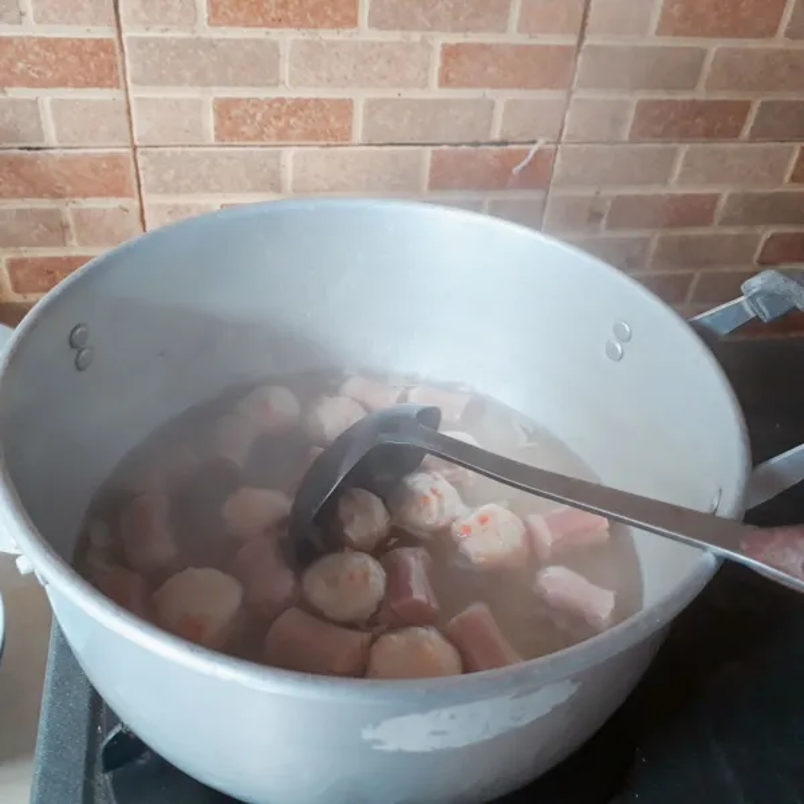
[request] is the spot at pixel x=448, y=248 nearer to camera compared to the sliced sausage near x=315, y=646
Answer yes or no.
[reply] no
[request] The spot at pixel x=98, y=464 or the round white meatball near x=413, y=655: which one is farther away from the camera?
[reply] the spot at pixel x=98, y=464
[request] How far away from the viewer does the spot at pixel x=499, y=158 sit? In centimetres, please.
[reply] roughly 77.0 centimetres
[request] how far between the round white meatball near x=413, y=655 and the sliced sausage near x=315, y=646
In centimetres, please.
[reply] roughly 4.2 centimetres
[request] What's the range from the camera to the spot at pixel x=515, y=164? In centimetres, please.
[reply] roughly 77.5 centimetres
